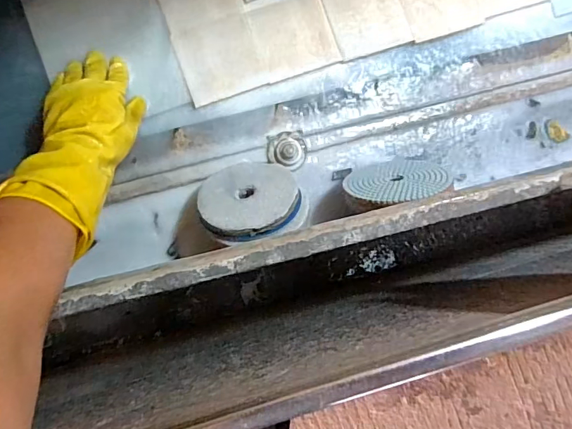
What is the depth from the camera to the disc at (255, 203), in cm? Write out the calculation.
Opposite edges: (195, 202), (301, 202)
Actual span across the view ≈ 12.2 cm
Apparent span = 301 - 195 = 106 px
Focal length ≈ 440 px
Distance from the camera = focal length · actual span / apparent span = 440 · 12.2 / 106 = 50.6 cm
